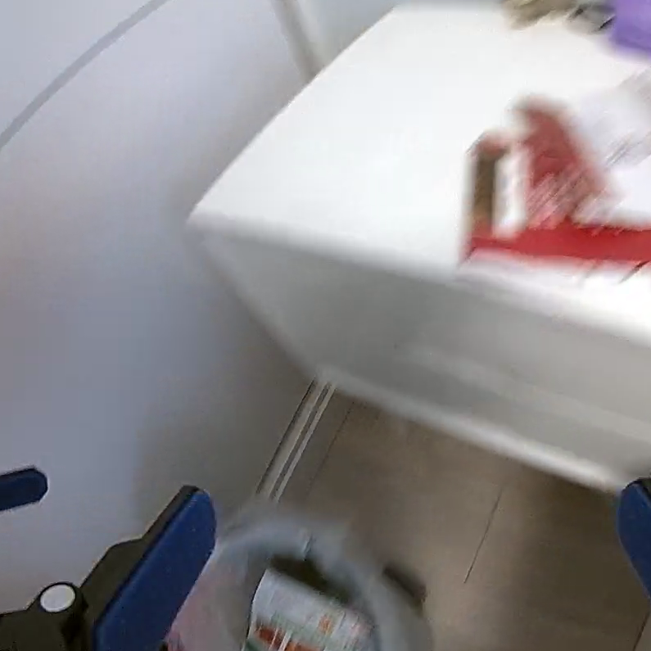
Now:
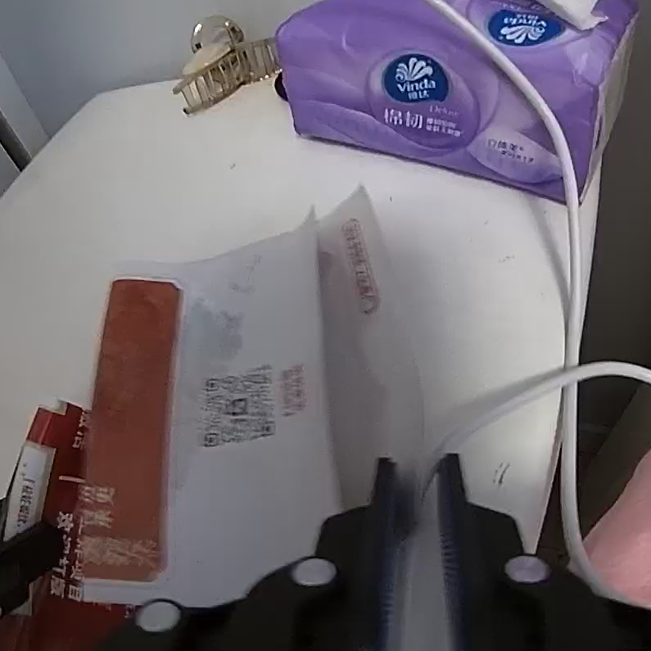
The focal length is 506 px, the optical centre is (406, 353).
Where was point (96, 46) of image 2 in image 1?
out of view
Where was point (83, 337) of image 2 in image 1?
[488, 120]
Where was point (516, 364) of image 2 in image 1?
out of view
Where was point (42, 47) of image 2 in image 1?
out of view
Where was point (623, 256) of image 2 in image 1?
out of view
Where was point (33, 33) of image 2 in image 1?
out of view
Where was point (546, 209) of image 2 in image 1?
out of view
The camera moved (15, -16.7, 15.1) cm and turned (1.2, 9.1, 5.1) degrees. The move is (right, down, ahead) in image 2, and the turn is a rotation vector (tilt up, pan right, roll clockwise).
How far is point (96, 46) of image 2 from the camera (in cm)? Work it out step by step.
In image 1: out of view, so can't triangulate
Estimated depth ~ 29.3 cm
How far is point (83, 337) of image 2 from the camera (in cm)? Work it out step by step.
In image 1: (488, 120)
Lens distortion: too large to triangulate
Estimated depth ~ 21.4 cm
